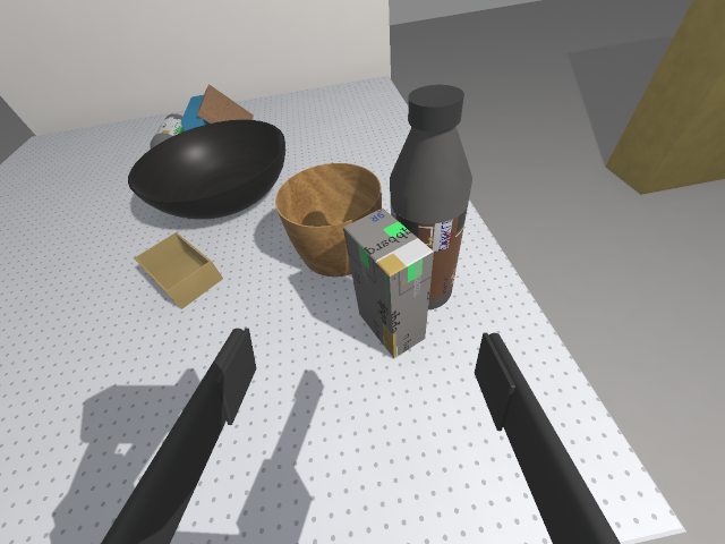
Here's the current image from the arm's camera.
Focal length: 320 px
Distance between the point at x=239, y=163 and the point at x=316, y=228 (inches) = 10.9
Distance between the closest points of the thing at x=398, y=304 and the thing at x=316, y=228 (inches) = 1.5
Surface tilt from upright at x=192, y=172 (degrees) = 48
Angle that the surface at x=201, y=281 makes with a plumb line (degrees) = 0
